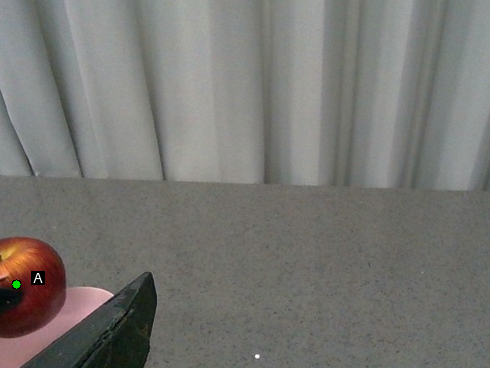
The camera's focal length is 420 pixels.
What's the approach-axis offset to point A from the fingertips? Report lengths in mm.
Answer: 141 millimetres.
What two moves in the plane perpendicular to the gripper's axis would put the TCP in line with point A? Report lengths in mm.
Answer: Left 195 millimetres; down 133 millimetres.
